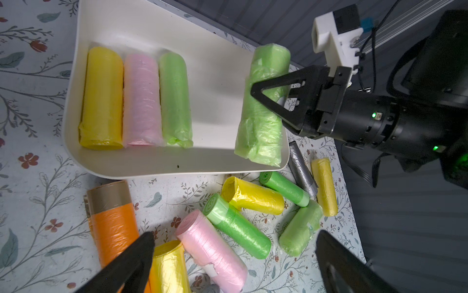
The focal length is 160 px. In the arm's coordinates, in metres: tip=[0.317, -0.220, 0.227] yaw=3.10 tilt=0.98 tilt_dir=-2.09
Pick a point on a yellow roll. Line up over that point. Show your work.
Yellow roll: pixel (100, 127)
Spot straight below the gripper: (158, 222)
Gap right in the picture ≈ -0.094 m
Gap up in the picture ≈ 0.106 m
Picture right, in the arm's axes = (cos(yaw), sin(yaw)) = (cos(3.10), sin(3.10)) = (-0.999, 0.042)
Picture up, in the arm's axes = (-sin(yaw), cos(yaw)) = (-0.042, -0.999)
Move = gap right * picture right + gap up * picture up = -0.094 * (-0.999, 0.042) + 0.106 * (-0.042, -0.999) = (0.089, -0.110) m
Target = tip + move = (0.317, -0.220) + (0.089, -0.110) = (0.406, -0.330) m
Length of the move = sqrt(0.089^2 + (-0.110)^2) = 0.141 m
Already lined up (within 0.02 m)? 0.141 >= 0.02, so no
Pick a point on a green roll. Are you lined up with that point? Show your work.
Green roll: pixel (225, 217)
Spot straight below the gripper: (158, 222)
Gap right in the picture ≈ 0.097 m
Gap up in the picture ≈ 0.007 m
Picture right, in the arm's axes = (cos(yaw), sin(yaw)) = (cos(3.10), sin(3.10)) = (-0.999, 0.042)
Picture up, in the arm's axes = (-sin(yaw), cos(yaw)) = (-0.042, -0.999)
Move = gap right * picture right + gap up * picture up = 0.097 * (-0.999, 0.042) + 0.007 * (-0.042, -0.999) = (-0.097, -0.003) m
Target = tip + move = (0.317, -0.220) + (-0.097, -0.003) = (0.220, -0.223) m
Length of the move = sqrt((-0.097)^2 + (-0.003)^2) = 0.097 m
Lined up (within 0.02 m)? 0.097 >= 0.02, so no
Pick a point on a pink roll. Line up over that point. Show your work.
Pink roll: pixel (213, 254)
Spot straight below the gripper: (158, 222)
Gap right in the picture ≈ 0.075 m
Gap up in the picture ≈ -0.042 m
Picture right, in the arm's axes = (cos(yaw), sin(yaw)) = (cos(3.10), sin(3.10)) = (-0.999, 0.042)
Picture up, in the arm's axes = (-sin(yaw), cos(yaw)) = (-0.042, -0.999)
Move = gap right * picture right + gap up * picture up = 0.075 * (-0.999, 0.042) + (-0.042) * (-0.042, -0.999) = (-0.073, 0.045) m
Target = tip + move = (0.317, -0.220) + (-0.073, 0.045) = (0.244, -0.175) m
Length of the move = sqrt((-0.073)^2 + 0.045^2) = 0.086 m
Already lined up (within 0.02 m)? 0.086 >= 0.02, so no
